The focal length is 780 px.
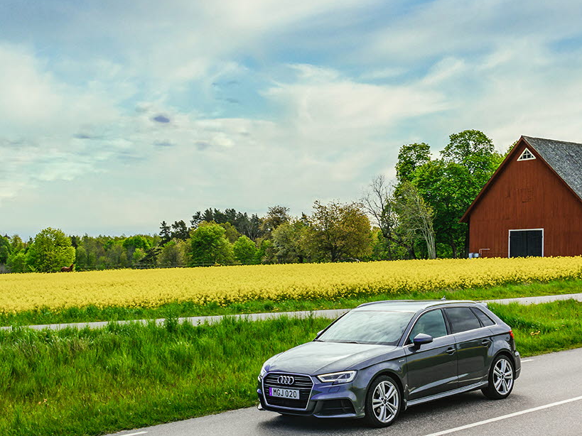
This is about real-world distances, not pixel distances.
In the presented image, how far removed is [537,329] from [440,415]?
990cm

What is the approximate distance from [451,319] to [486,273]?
26.5 meters

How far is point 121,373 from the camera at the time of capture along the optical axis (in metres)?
14.0

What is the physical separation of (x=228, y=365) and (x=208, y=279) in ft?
76.6

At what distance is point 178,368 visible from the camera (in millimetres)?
14545

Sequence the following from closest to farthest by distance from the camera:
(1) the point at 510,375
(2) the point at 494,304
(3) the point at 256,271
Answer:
(1) the point at 510,375 → (2) the point at 494,304 → (3) the point at 256,271

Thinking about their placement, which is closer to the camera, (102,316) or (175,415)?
(175,415)

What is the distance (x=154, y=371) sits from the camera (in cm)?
1421

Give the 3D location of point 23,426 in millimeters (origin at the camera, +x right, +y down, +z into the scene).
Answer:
(-3653, 2851, 10567)

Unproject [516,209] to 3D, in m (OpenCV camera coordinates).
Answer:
(16.05, -0.61, 56.48)

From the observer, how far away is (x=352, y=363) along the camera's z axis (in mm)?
10074

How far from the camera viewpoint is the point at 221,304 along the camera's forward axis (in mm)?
27276

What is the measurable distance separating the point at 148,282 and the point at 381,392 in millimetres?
28300

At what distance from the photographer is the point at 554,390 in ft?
41.0

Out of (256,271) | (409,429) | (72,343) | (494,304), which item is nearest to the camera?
(409,429)

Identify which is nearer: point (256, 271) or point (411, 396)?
point (411, 396)

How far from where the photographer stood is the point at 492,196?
58.3 meters

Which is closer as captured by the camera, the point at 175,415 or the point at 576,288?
the point at 175,415

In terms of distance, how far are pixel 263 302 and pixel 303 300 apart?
1.94 meters

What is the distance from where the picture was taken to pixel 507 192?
5718cm

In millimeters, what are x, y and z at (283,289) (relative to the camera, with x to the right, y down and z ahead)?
(-313, 2679, 29298)

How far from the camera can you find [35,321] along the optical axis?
77.5 feet

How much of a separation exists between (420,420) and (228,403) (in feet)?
10.3
